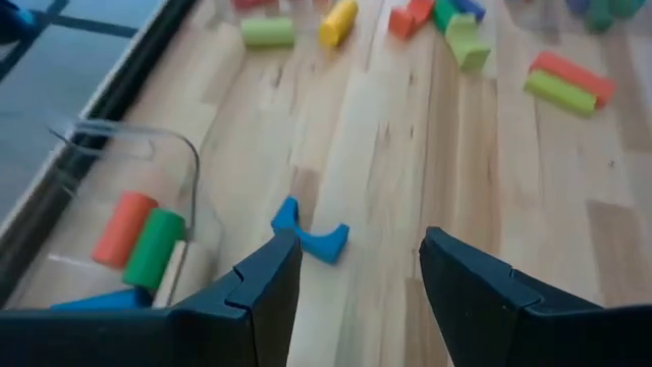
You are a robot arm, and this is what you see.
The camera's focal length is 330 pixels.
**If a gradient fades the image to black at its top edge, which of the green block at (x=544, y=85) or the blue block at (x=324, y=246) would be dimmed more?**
the green block

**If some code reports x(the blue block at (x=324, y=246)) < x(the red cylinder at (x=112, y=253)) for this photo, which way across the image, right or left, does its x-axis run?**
left

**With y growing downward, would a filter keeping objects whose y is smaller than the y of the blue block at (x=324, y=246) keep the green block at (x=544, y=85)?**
yes

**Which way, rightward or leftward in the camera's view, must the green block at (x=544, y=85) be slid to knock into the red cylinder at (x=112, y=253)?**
leftward

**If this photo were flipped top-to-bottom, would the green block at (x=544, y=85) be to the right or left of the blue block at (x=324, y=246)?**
right

